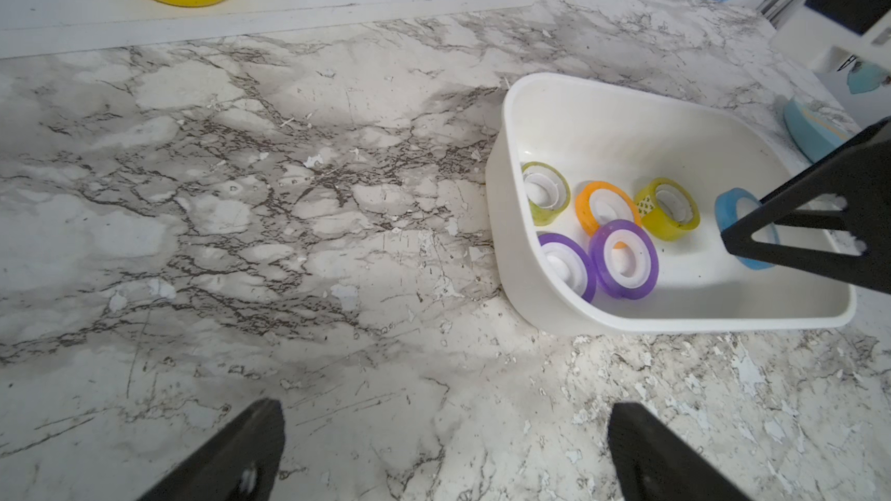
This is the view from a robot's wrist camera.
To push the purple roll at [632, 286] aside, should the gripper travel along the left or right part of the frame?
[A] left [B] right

B

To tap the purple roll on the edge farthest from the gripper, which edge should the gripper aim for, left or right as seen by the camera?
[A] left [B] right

B

